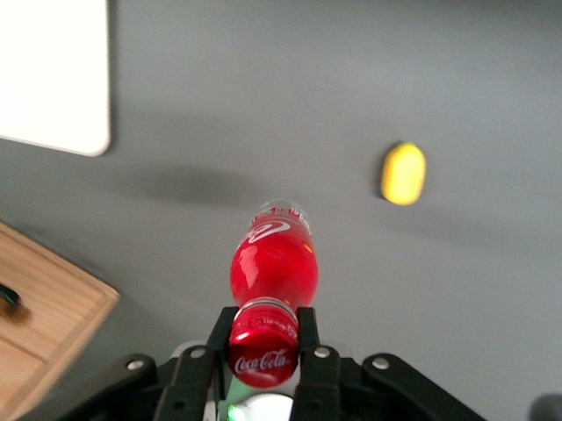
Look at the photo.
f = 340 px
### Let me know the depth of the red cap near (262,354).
11.8cm from the camera.

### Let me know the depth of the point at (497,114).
45.3cm from the camera.

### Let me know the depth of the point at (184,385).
9.0cm from the camera.

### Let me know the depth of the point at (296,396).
8.1cm from the camera.

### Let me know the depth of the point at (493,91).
44.2cm from the camera.

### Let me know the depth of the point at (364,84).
44.4cm from the camera.

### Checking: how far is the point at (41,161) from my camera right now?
About 50.4cm from the camera.

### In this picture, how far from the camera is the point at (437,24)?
Roughly 41.2cm.

